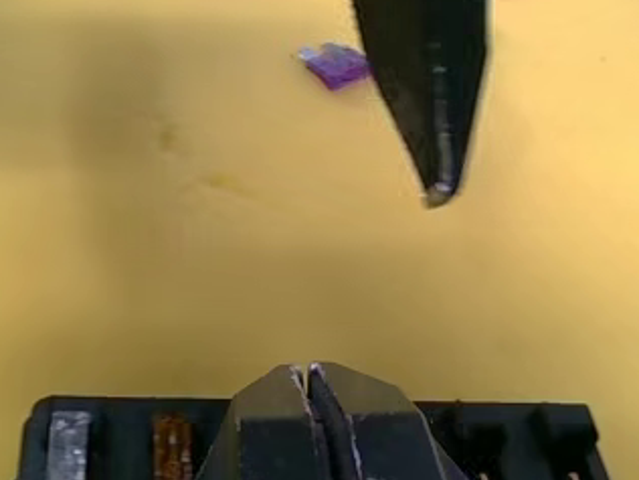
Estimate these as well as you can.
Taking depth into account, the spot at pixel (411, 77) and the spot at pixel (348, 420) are 2.6 in apart.
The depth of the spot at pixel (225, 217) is 7.3 in.
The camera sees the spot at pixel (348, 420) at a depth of 3.0 in.
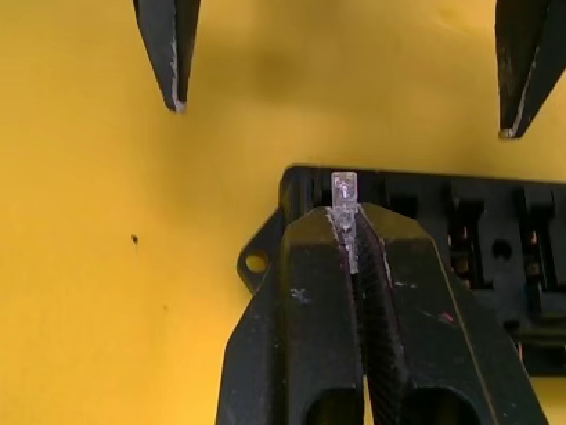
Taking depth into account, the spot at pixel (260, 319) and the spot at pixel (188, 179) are 3.1 in apart.
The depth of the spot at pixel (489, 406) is 2.3 in.
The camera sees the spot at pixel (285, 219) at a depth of 5.1 in.
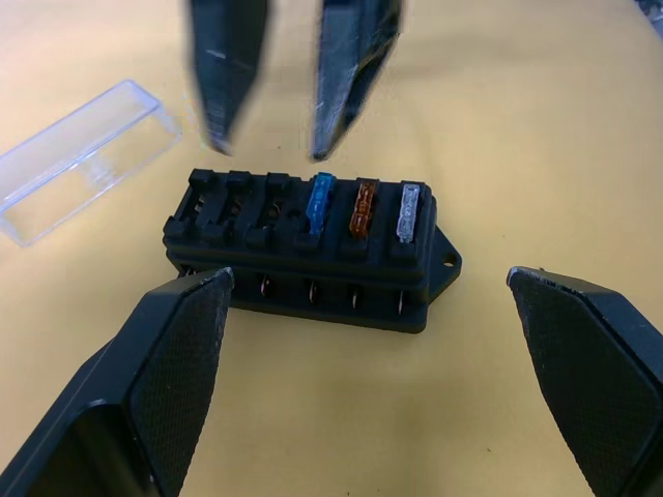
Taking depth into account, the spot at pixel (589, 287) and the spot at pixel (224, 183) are 4.5 in apart.
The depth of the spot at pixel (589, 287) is 3.0 in.
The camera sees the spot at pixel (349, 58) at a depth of 3.8 in.
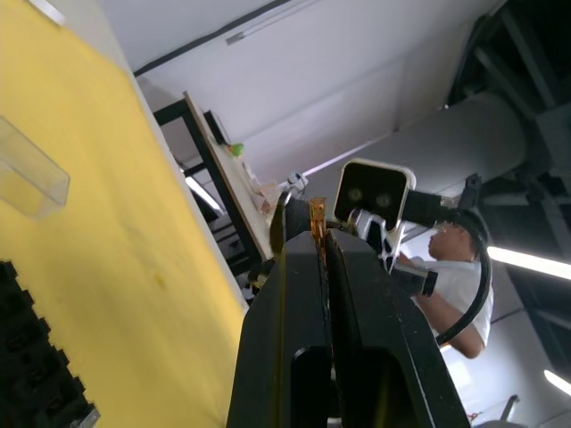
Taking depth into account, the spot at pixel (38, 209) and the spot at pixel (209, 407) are 9.0 in apart.
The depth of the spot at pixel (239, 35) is 52.6 in.
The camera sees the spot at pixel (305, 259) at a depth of 3.0 in.
